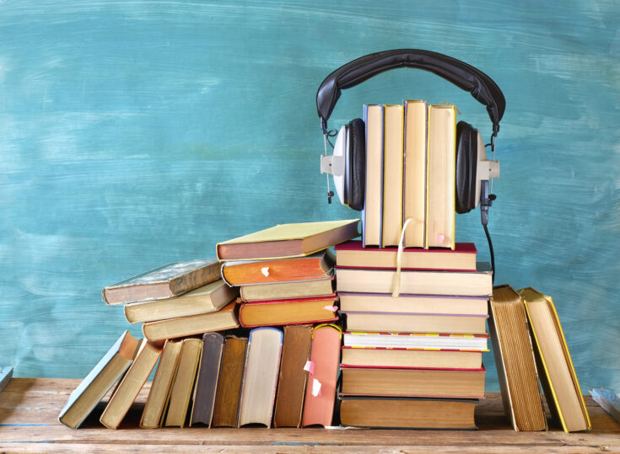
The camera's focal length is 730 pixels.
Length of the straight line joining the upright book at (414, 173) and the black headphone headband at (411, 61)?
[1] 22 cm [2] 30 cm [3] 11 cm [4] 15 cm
4

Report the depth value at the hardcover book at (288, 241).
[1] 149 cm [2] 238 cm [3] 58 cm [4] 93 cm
4

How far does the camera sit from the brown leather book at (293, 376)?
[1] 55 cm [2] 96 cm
2

